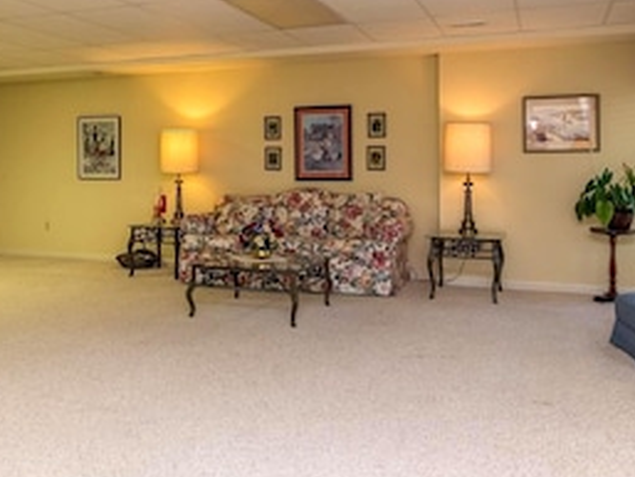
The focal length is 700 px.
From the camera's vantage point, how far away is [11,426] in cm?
299

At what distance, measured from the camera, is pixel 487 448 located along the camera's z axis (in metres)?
2.92

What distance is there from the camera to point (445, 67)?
6412mm

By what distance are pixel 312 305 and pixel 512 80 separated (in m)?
2.72

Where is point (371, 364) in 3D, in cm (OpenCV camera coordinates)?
(29, 68, 405)

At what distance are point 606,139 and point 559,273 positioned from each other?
1224mm

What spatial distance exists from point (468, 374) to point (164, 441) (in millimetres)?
1741

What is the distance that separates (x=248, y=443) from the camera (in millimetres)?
2899

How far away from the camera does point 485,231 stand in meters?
6.51

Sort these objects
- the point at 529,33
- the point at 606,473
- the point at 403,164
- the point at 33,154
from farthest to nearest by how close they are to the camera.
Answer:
the point at 33,154 → the point at 403,164 → the point at 529,33 → the point at 606,473

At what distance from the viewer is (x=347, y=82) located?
6885 mm

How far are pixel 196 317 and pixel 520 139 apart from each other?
3282 mm

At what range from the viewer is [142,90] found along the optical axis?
7579 mm

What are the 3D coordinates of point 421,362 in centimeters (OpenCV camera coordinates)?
(57, 67, 411)

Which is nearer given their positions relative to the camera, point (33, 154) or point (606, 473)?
point (606, 473)

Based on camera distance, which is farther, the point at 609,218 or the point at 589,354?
the point at 609,218

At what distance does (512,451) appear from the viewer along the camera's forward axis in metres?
2.90

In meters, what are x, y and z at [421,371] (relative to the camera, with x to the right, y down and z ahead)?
(0.54, 0.69, 3.93)

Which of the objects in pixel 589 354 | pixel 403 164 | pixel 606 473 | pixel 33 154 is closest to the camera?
pixel 606 473

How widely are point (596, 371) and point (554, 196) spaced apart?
2649 millimetres

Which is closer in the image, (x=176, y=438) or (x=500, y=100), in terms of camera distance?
(x=176, y=438)

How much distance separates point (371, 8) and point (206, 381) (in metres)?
2.67

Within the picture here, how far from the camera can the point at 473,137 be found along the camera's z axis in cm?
612
